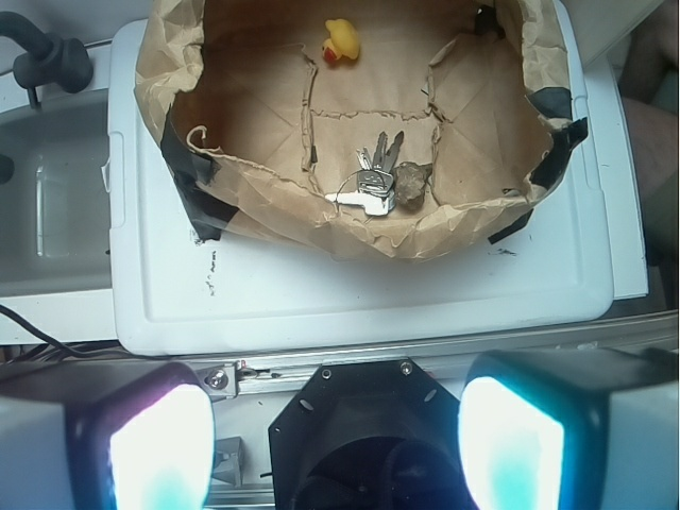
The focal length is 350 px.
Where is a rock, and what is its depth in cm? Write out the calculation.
Location: (410, 183)
Edge pixels: (408, 211), (414, 162)
Apparent size = √((414 − 408)² + (211 − 162)²) = 49 px
True size ≈ 3.8 cm
Distance = focal length × true size / apparent size = 350 × 3.8 / 49 = 27.1 cm
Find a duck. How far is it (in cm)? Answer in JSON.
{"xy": [342, 40], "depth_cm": 27.2}
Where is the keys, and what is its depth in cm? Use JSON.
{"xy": [375, 183], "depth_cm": 28.0}
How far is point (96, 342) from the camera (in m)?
0.286
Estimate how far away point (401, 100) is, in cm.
28.8
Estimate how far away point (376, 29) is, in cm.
28.8
